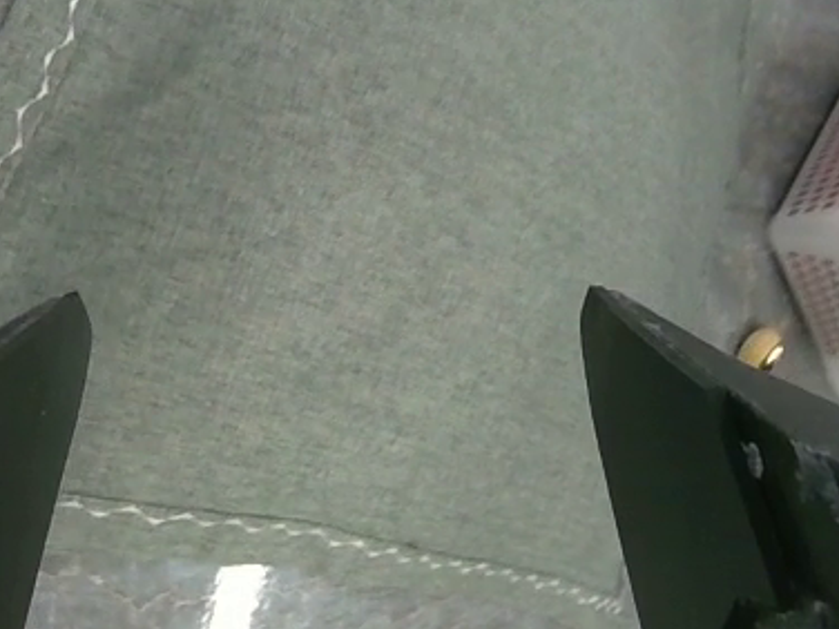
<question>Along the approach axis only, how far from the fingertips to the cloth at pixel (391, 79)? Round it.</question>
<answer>It's 24cm.</answer>
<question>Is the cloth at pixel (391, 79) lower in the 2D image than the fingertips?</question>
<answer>No.</answer>
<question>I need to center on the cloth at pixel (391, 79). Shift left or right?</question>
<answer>For the cloth at pixel (391, 79), it's right.</answer>
